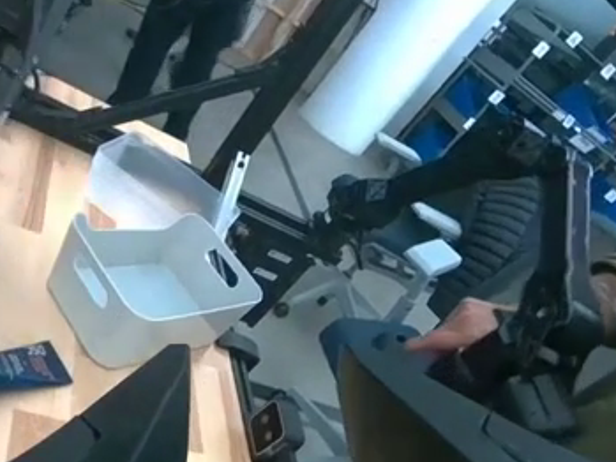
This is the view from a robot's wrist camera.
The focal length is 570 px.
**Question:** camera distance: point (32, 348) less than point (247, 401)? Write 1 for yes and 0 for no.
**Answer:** 1

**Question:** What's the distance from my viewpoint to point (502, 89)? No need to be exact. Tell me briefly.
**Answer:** It's 499 cm away.

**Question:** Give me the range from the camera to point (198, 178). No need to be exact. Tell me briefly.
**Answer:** Somewhere near 78 cm.

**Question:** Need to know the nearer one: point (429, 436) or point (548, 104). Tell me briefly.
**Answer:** Point (429, 436) is closer to the camera.

